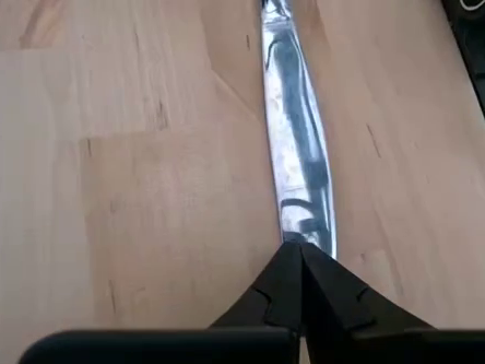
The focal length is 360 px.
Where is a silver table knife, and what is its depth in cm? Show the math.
Pixel: (294, 125)
Opposite edges: (268, 133), (321, 125)
Size in pixels = sqrt((321 - 268)**2 + (133 - 125)**2) = 54 px
Real size ~ 1.8 cm
Depth = focal length * real size / size in pixels = 360 * 1.8 / 54 = 12.0 cm
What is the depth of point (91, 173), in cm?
10.8
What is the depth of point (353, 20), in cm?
13.7
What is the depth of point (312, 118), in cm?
11.9
